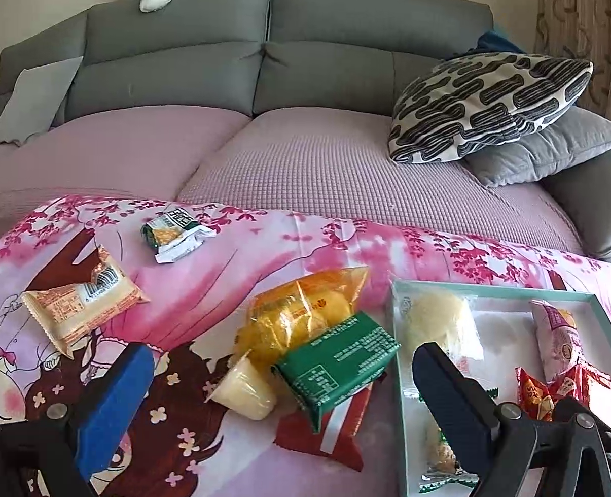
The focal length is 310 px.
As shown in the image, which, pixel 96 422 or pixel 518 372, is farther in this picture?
pixel 518 372

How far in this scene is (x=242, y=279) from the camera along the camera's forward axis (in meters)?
0.28

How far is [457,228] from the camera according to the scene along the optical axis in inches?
15.28

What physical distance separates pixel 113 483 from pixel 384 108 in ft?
3.09

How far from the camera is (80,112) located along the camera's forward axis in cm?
84.2

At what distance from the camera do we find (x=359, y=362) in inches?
6.75

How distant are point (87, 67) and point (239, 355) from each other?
1268mm

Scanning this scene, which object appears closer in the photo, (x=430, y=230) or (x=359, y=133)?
(x=430, y=230)

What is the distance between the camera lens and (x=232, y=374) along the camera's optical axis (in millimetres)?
173

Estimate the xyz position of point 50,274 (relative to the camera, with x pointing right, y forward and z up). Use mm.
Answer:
(-264, 244, -25)

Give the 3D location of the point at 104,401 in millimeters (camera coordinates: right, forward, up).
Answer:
(-55, 66, -43)

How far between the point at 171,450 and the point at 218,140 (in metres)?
0.64

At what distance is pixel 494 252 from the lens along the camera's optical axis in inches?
13.43

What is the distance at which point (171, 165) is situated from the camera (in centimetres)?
52.7

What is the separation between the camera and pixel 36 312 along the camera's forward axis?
17.3cm

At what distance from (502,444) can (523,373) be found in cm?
16.6

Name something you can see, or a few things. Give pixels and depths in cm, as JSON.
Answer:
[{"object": "grey sofa", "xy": [262, 49], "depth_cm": 83.0}, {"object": "red pack", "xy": [333, 430], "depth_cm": 16.1}, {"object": "jelly cup", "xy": [244, 392], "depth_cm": 17.5}, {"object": "small green-and-white pack", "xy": [176, 234], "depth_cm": 29.2}, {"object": "orange snack pack", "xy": [84, 303], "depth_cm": 18.8}, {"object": "yellow bag", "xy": [302, 308], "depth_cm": 20.5}]

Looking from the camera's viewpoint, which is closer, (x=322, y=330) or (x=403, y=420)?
(x=403, y=420)
